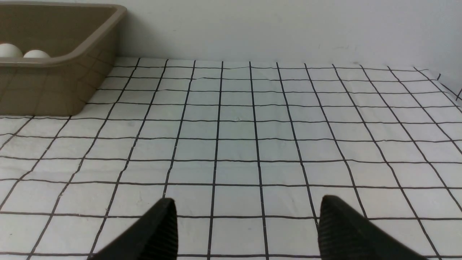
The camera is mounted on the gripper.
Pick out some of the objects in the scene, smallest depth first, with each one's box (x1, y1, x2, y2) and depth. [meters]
white round object: [23, 50, 50, 58], 0.493 m
white round object: [0, 43, 23, 58], 0.510 m
brown plastic bin: [0, 1, 127, 116], 0.546 m

